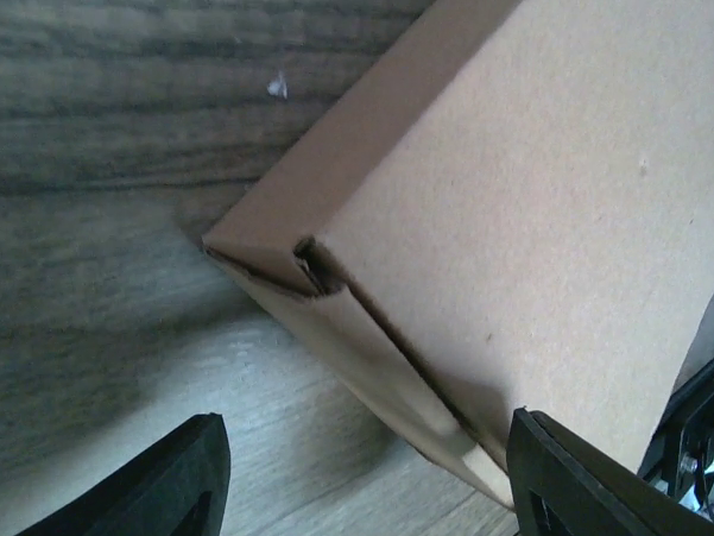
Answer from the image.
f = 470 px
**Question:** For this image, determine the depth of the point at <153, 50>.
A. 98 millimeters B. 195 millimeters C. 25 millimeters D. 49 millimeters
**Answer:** A

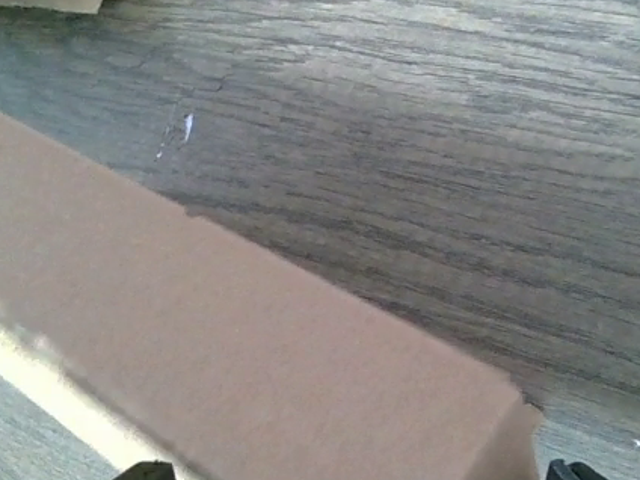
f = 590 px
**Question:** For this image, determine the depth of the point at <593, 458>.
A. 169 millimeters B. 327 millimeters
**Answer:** A

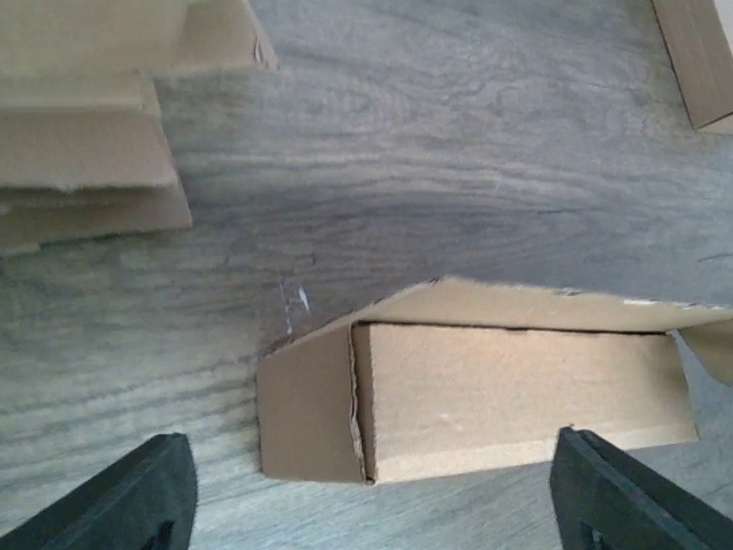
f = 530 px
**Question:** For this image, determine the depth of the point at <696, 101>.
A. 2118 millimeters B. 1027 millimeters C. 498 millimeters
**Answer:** C

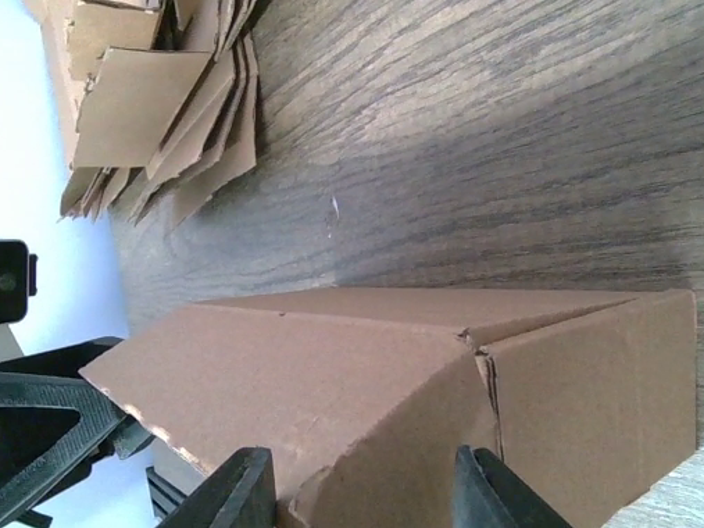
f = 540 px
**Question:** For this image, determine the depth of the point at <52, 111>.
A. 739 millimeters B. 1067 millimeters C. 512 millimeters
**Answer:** A

